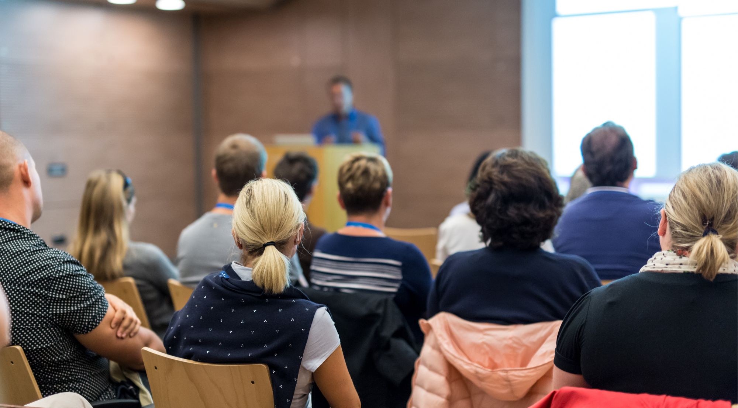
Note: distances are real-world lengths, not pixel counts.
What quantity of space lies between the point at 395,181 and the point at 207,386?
4996 millimetres

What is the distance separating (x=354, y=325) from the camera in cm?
205

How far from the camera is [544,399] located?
1316 millimetres

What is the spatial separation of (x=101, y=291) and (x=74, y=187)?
4.73 metres

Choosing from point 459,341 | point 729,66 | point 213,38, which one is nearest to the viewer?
point 459,341

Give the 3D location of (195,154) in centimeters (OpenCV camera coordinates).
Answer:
(-203, -58, 732)

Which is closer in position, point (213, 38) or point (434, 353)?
point (434, 353)

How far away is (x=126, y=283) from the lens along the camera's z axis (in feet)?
8.05

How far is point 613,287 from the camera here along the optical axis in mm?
1422

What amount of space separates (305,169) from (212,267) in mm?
677

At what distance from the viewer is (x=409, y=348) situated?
209cm

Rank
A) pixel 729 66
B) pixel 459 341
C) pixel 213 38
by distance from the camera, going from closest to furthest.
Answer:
1. pixel 459 341
2. pixel 729 66
3. pixel 213 38

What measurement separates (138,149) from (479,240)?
16.2 ft

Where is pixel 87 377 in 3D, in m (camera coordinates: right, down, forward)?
(-0.84, 0.52, 1.88)

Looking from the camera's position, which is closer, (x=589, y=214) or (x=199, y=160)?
(x=589, y=214)

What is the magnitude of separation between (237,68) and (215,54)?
1.08 feet

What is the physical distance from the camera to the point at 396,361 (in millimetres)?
2061

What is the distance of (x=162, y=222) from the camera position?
700 cm

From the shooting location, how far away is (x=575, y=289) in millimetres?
1885

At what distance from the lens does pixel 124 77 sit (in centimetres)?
648

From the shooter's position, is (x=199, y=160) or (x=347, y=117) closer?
(x=347, y=117)

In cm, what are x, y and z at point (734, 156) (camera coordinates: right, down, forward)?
(135, -18, 231)

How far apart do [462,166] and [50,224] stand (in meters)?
3.94
